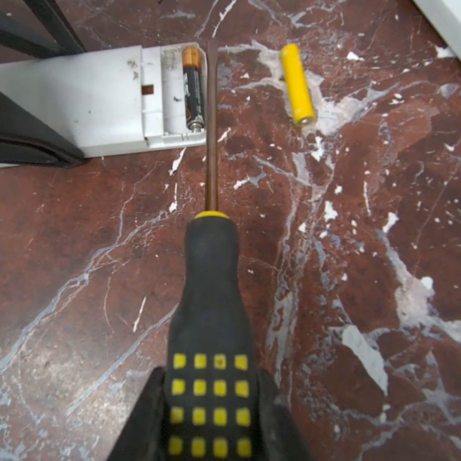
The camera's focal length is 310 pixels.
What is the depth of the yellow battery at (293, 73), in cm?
16.5
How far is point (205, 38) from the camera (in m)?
0.185
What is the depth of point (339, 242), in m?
0.147
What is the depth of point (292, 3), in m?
0.187
